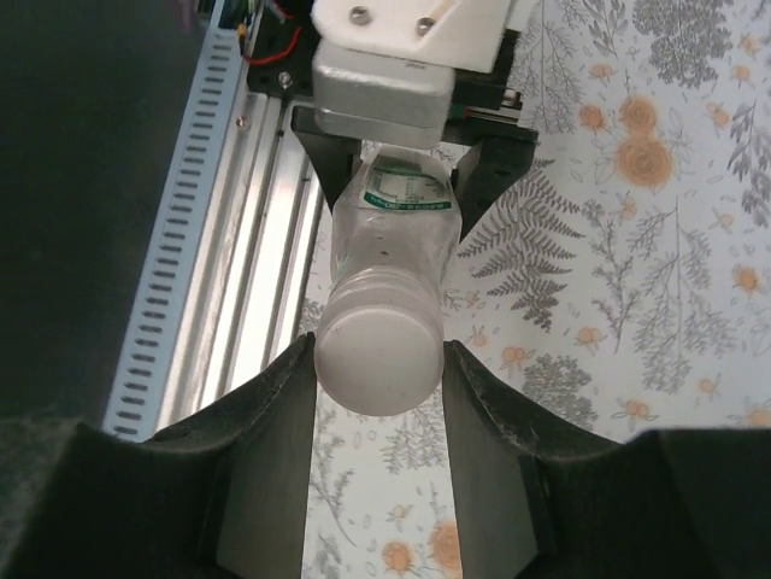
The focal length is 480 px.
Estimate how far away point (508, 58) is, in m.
0.136
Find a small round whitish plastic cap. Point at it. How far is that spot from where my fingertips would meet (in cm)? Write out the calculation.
Where the fingertips would meet: pixel (382, 348), depth ≈ 14.9 cm
Small round whitish plastic cap: pixel (381, 337), depth ≈ 13.5 cm
Forward = object depth - fingertip depth = 13.5 - 14.9 = -1.4 cm
Right of the fingertips ≈ 0.0 cm
Down from the fingertips ≈ -0.5 cm
Straight-line distance = sqrt(forward^2 + right^2 + down^2) = sqrt((-1.4)^2 + 0.0^2 + (-0.5)^2) = 1.5 cm
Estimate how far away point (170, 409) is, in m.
0.355
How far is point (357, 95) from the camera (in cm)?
13.9
